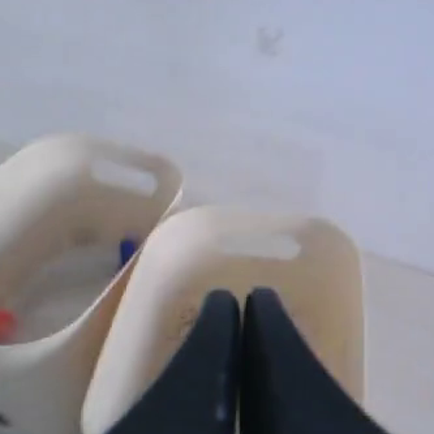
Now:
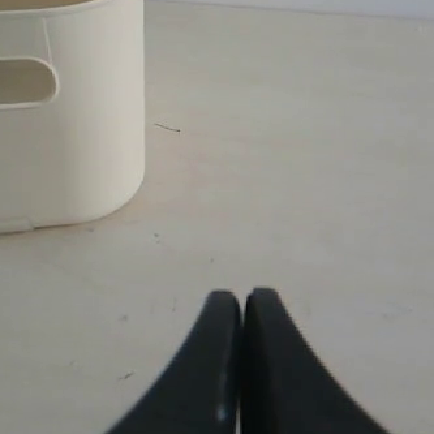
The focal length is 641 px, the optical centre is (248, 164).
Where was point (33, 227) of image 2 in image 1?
out of view
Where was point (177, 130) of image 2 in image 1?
out of view
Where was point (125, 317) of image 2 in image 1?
out of view
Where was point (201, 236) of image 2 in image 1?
out of view
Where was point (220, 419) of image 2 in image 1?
on the gripper
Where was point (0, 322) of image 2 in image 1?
out of view
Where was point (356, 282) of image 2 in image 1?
out of view
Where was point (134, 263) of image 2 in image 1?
out of view
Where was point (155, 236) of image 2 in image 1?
out of view
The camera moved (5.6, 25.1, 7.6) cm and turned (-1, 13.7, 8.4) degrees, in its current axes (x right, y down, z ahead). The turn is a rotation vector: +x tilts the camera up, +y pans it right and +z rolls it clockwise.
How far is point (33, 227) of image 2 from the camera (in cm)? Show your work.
In image 1: out of view, so can't triangulate
Depth by eye ≈ 38.2 cm
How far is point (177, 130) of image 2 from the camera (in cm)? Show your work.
In image 1: out of view, so can't triangulate
Depth by eye ≈ 47.2 cm
